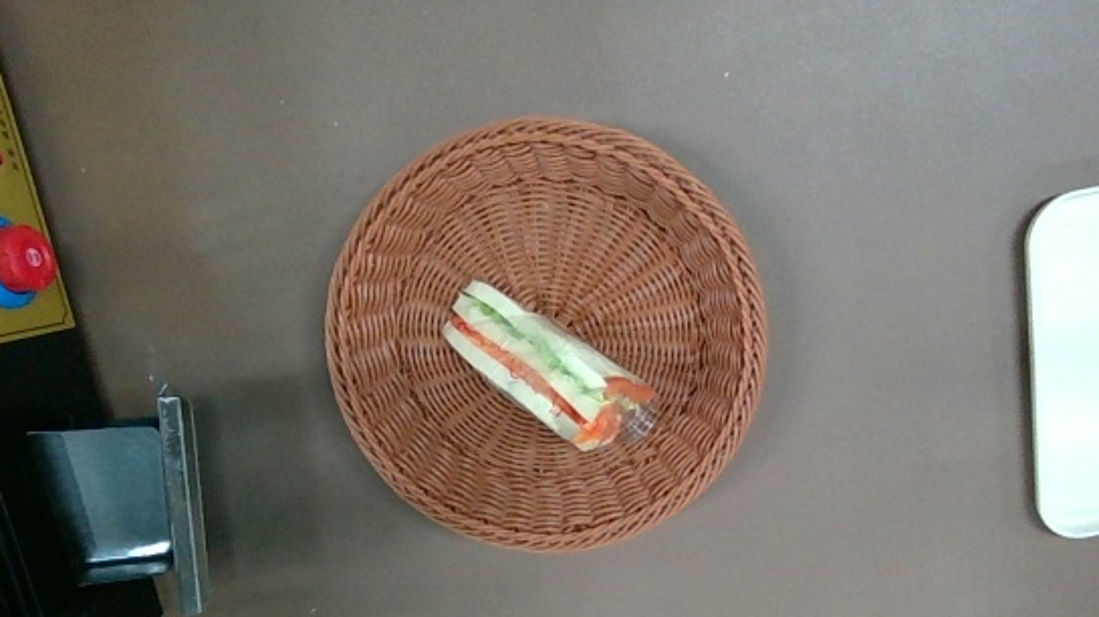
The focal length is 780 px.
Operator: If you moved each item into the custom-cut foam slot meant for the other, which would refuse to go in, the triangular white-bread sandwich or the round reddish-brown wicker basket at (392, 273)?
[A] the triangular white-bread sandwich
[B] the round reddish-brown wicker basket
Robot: B
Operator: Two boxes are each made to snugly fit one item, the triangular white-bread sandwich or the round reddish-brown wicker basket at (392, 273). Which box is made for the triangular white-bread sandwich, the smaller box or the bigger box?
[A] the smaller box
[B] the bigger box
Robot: A
